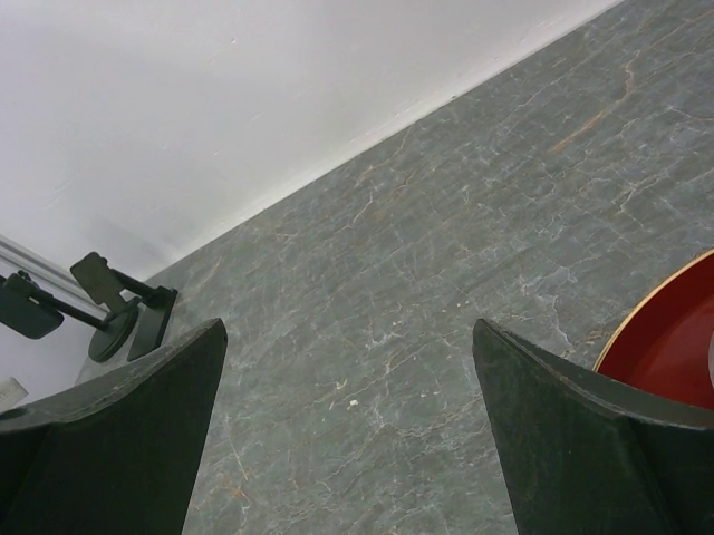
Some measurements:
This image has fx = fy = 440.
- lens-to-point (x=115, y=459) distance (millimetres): 81
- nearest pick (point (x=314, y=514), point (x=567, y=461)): point (x=567, y=461)
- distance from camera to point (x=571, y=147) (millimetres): 370
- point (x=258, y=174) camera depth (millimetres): 663
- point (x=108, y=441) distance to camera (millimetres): 79
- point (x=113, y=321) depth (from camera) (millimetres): 747
